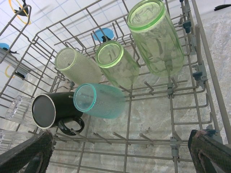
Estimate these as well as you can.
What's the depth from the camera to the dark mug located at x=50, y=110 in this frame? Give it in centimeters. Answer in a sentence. Measured from the camera, the dark mug located at x=50, y=110 is 30.9cm away.
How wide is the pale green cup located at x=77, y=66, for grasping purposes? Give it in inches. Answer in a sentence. The pale green cup located at x=77, y=66 measures 2.8in across.
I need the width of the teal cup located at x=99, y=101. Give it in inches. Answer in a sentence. The teal cup located at x=99, y=101 measures 2.6in across.
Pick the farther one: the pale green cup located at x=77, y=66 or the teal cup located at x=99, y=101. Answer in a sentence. In this photo, of the pale green cup located at x=77, y=66 and the teal cup located at x=99, y=101, the more distant one is the pale green cup.
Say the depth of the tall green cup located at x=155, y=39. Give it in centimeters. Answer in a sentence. The tall green cup located at x=155, y=39 lies at roughly 22.0cm from the camera.
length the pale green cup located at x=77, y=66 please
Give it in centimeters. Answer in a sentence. Physically, the pale green cup located at x=77, y=66 is about 13.0cm in length.
